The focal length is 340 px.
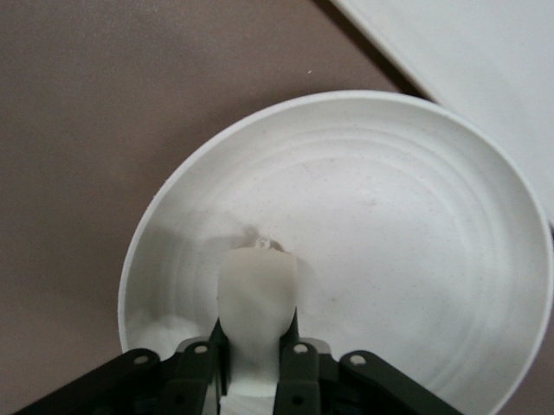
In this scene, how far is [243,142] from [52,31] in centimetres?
8.8

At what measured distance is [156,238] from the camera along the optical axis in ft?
0.448

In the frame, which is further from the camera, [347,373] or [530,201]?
[530,201]

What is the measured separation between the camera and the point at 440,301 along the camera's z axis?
6.89 inches

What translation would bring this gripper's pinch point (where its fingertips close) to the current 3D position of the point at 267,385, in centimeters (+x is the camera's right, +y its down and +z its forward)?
(0.6, 0.7, -3.1)

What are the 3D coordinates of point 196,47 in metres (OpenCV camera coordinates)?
(-0.035, -0.068, 0.139)

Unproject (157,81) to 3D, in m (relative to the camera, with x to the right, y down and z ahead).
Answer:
(-0.052, -0.055, 0.141)

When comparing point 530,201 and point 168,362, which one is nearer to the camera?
point 168,362

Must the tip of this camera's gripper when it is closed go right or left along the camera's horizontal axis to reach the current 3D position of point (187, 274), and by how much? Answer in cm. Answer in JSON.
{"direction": "left", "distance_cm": 3.3}

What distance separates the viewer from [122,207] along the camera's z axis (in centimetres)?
15.2

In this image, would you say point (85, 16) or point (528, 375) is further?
point (528, 375)

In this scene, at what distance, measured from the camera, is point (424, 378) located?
184 millimetres

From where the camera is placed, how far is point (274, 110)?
12.9 centimetres

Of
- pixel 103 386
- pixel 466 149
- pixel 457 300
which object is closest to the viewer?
pixel 103 386

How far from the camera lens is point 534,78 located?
0.486 feet

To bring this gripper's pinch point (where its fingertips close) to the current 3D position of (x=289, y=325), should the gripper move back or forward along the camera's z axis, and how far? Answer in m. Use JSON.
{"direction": "back", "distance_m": 0.030}

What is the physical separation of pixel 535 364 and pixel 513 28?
0.599ft

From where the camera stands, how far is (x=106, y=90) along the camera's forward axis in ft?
0.458

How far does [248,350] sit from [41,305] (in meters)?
0.106

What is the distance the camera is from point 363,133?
0.148m

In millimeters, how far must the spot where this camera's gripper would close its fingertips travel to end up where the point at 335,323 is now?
41

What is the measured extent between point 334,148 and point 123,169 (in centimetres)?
9.5

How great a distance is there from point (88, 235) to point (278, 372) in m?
0.104

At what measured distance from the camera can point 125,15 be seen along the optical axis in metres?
0.134

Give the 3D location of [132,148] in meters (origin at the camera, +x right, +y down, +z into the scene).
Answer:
(-0.065, -0.028, 0.146)

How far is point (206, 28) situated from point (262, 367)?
139 mm

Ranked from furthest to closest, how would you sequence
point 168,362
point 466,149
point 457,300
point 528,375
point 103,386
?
1. point 528,375
2. point 457,300
3. point 466,149
4. point 168,362
5. point 103,386
